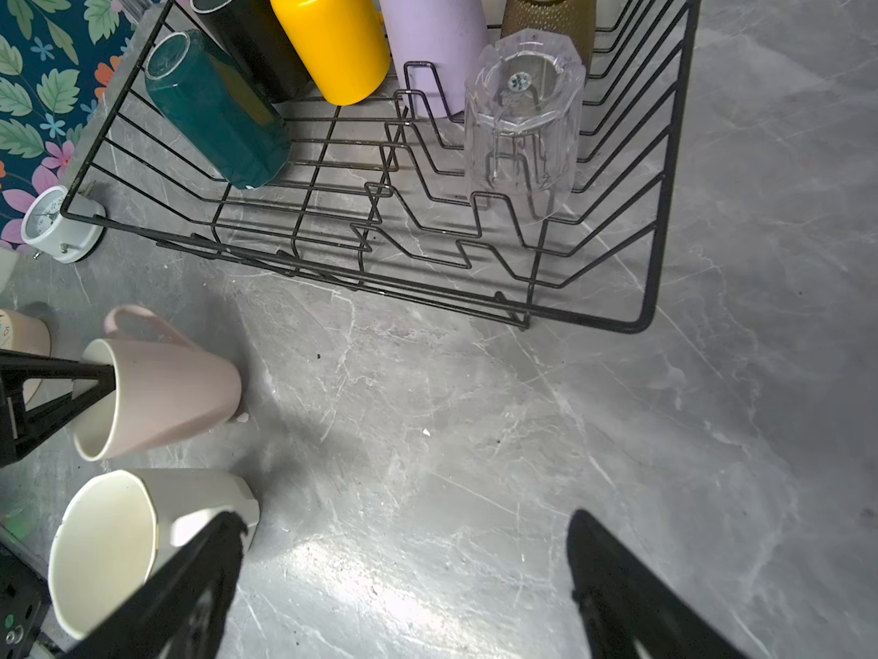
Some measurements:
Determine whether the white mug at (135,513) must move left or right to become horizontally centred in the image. right
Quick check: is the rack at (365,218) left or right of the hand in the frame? left
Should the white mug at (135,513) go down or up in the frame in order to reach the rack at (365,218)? up
